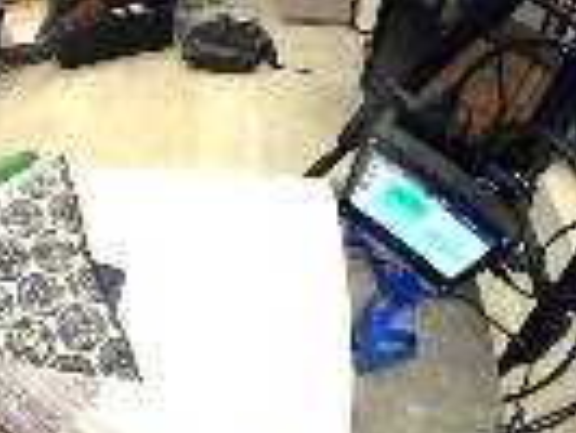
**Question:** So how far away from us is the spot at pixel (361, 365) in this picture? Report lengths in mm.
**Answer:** It's about 233 mm away.

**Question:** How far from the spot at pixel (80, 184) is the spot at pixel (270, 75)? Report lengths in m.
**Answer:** ~1.176 m

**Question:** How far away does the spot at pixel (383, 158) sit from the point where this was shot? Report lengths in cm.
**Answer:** Roughly 24.7 cm from the viewpoint.

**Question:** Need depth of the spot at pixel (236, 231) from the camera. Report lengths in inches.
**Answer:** Close to 11.1 in.

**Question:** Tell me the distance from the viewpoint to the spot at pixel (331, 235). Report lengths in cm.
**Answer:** Depth: 28.6 cm.

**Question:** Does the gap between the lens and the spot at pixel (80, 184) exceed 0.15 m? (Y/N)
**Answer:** Y

